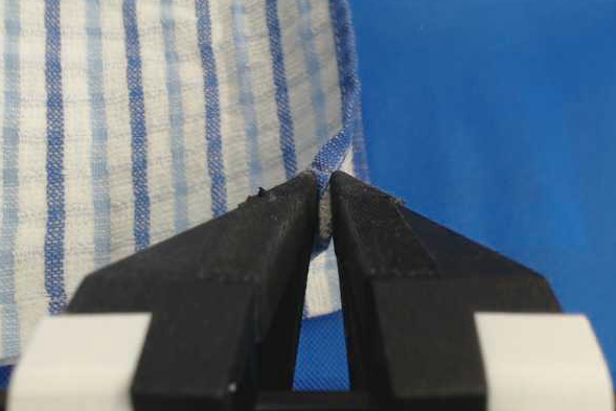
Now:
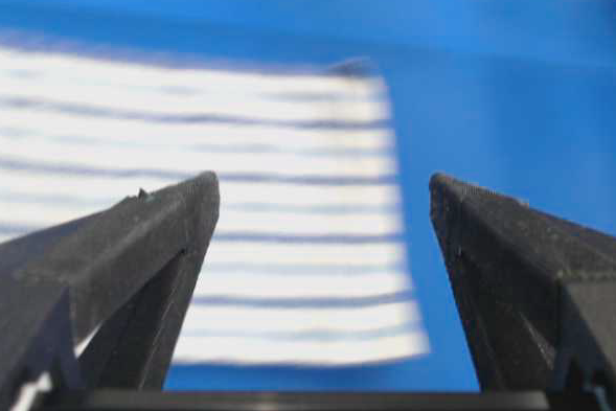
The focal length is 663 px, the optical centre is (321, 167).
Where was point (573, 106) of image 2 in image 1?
out of view
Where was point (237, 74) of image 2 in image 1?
out of view
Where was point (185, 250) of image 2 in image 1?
on the gripper
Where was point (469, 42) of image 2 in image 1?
out of view
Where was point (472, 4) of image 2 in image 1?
out of view
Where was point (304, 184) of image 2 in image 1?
out of view
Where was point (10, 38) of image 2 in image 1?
out of view
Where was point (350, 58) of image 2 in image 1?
out of view
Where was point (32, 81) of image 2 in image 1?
out of view
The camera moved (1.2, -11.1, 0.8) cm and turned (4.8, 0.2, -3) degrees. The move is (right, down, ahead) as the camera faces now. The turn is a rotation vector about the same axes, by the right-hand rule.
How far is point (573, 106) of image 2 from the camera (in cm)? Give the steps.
In image 1: out of view, so can't triangulate
Depth by eye ~ 34.7 cm
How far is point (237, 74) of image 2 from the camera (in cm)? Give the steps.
In image 1: out of view, so can't triangulate
Depth by eye ~ 29.5 cm
